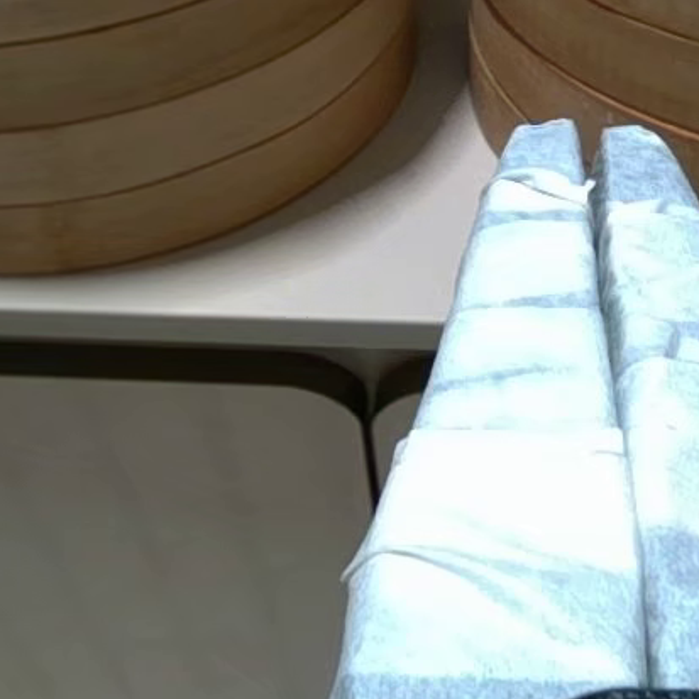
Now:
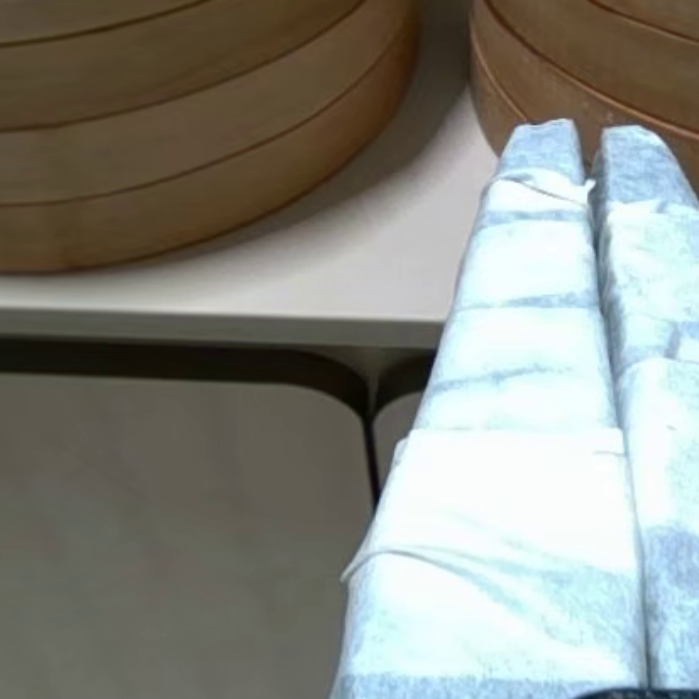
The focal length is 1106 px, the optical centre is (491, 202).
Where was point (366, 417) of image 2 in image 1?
[365, 418]
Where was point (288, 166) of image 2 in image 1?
[286, 167]
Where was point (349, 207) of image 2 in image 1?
[347, 208]
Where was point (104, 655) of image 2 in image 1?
[102, 657]
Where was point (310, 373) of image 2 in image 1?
[308, 374]
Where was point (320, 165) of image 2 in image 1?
[318, 165]
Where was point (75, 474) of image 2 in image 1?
[72, 476]
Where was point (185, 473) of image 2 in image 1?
[183, 475]
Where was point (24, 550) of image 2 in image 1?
[22, 552]
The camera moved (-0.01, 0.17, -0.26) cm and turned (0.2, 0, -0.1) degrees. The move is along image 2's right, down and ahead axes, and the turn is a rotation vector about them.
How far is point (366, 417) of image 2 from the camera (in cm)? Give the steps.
In image 1: (365, 418)
Lens distortion: small
Corrected for the turn = (365, 418) rotated by (-0.2, 0, 0.1) degrees = (365, 422)
Shift in y = 422 - 417 = 5 px, too small to triangulate
Depth ~ 39.0 cm
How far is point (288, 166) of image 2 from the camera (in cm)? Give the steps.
In image 1: (286, 167)
Lens distortion: small
Corrected for the turn = (286, 167) rotated by (-0.2, 0, 0.1) degrees = (286, 171)
Shift in y = 171 - 166 = 5 px, too small to triangulate
Depth ~ 38.1 cm
